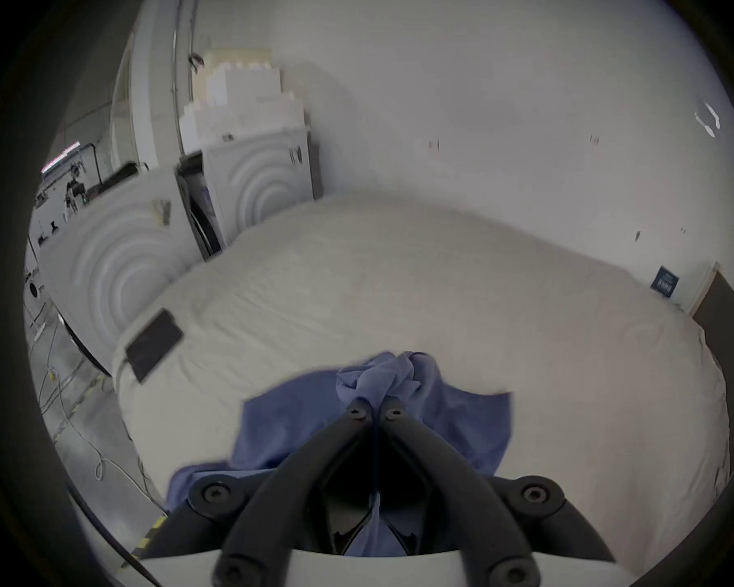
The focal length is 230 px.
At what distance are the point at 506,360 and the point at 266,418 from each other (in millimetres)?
393

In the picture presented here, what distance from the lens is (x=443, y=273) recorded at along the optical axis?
1.739 feet

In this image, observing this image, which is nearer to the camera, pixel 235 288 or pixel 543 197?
pixel 235 288

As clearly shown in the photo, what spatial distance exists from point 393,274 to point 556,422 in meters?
0.445

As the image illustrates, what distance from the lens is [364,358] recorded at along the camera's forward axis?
362 mm

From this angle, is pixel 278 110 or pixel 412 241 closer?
pixel 412 241

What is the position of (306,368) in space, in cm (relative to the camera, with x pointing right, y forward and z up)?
(-9.8, 35.0, -12.0)

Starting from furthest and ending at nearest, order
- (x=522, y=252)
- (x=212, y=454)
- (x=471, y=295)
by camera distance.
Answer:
(x=522, y=252), (x=471, y=295), (x=212, y=454)

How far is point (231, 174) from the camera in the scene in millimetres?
699

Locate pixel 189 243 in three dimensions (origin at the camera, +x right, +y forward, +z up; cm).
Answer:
(-62.3, 64.9, 17.7)

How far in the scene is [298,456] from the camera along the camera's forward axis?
2.40 inches

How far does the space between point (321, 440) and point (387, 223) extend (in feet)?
2.422

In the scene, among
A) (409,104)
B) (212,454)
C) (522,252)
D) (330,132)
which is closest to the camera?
(212,454)

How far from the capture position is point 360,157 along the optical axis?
1.015 m

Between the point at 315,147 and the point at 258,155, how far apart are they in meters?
0.443

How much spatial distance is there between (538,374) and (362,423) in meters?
0.386

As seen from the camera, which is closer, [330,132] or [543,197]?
[543,197]

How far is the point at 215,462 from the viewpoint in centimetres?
22.4

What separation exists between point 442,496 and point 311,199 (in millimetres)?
1261

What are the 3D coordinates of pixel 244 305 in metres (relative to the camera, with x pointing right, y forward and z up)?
(-0.266, 0.460, -0.026)

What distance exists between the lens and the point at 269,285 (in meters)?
0.509

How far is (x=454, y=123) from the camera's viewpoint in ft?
2.359

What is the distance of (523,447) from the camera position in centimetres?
22.8
